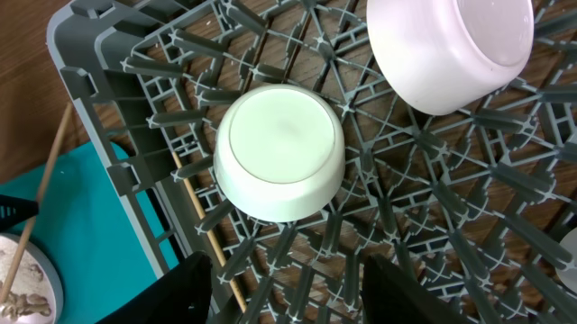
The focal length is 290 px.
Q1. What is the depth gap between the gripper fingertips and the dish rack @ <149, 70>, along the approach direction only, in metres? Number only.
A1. 0.209

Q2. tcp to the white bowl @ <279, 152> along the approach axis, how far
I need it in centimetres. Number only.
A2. 12.9

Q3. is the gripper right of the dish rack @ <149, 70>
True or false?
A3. True

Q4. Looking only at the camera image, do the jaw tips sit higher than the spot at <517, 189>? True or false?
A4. False

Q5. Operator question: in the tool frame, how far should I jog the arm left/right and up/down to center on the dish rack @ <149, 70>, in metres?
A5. left 0.129, up 0.035

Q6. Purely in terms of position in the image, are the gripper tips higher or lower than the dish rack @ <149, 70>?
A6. Lower

